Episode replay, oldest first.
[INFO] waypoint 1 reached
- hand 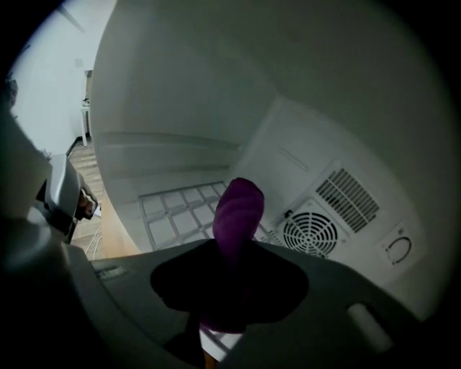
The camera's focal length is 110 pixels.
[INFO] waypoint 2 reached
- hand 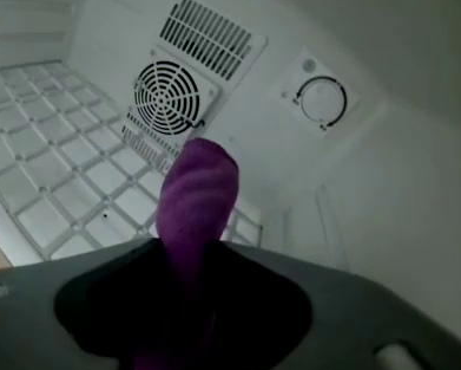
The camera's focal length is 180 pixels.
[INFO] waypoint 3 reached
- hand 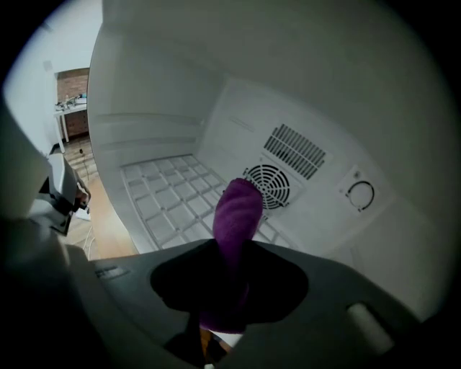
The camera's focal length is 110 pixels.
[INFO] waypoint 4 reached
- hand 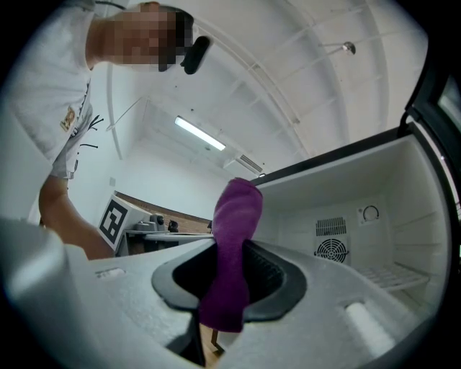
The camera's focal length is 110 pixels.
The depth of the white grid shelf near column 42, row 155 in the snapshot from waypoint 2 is 9 cm.
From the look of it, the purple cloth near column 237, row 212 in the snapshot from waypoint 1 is 11 cm from the camera.
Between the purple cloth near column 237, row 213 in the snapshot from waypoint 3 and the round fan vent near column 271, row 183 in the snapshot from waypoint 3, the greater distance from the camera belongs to the round fan vent.
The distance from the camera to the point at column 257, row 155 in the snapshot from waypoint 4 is 343 cm.
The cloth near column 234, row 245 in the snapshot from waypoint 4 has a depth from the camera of 9 cm.
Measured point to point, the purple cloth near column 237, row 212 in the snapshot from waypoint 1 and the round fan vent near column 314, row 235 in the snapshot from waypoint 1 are 12 cm apart.
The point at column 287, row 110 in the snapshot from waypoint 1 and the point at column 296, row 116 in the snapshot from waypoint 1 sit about 2 cm from each other.
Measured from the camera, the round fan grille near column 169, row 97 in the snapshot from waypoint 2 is 15 cm away.
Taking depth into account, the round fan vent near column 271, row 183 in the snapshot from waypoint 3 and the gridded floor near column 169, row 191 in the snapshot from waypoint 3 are 16 cm apart.
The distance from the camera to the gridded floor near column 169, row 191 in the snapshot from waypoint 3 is 16 cm.
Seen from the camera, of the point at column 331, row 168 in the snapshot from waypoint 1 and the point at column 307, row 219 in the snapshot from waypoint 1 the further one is the point at column 307, row 219 in the snapshot from waypoint 1.
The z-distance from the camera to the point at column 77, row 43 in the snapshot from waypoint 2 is 13 cm.
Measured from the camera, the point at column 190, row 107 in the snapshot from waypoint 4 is 226 cm away.
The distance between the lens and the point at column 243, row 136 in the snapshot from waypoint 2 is 18 cm.
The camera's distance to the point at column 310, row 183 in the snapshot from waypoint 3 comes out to 14 cm.
